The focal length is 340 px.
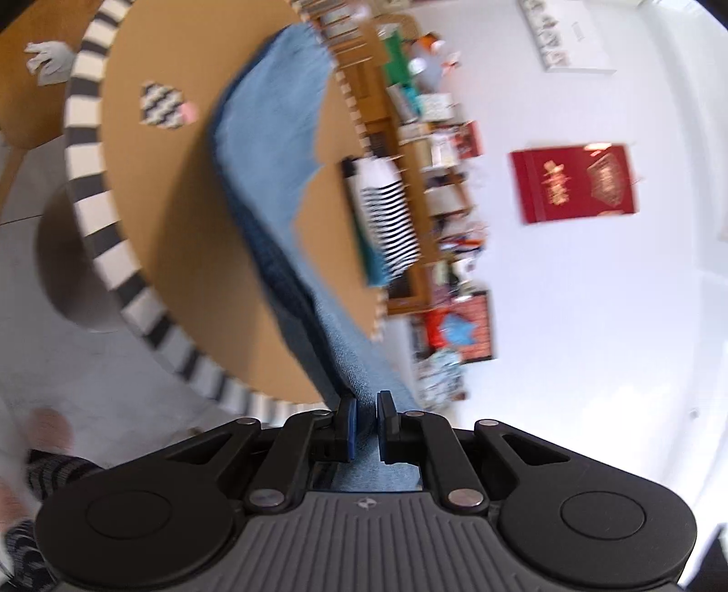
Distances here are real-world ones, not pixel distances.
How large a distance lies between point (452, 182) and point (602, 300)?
1.10m

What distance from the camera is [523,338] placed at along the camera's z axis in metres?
1.76

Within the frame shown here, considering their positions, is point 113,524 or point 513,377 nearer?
point 113,524

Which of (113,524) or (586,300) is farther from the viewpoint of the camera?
(586,300)

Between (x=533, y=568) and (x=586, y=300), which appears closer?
(x=533, y=568)

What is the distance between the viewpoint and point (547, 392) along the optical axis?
1.81m

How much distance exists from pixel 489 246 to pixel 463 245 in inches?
9.46

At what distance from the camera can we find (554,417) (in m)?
1.85

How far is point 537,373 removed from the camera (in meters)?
1.79

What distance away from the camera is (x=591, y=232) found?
57.47 inches

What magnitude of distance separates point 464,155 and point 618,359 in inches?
58.61

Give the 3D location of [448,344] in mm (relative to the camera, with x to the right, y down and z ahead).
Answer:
(404, 121, 1622)

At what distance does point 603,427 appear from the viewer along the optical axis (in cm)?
175.4

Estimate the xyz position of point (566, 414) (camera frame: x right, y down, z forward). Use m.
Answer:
(1.278, 0.608, 1.813)

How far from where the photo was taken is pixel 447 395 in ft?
5.76

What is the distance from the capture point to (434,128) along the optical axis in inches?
49.76

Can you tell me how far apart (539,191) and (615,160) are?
0.53 meters

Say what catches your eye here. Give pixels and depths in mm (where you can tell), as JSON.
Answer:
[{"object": "round brown table", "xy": [173, 236]}, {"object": "red poster", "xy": [573, 181], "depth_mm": 1403}, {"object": "striped folded garment", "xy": [389, 213], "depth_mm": 798}, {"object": "blue jeans", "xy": [273, 150]}, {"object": "checkered card", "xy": [166, 106]}]
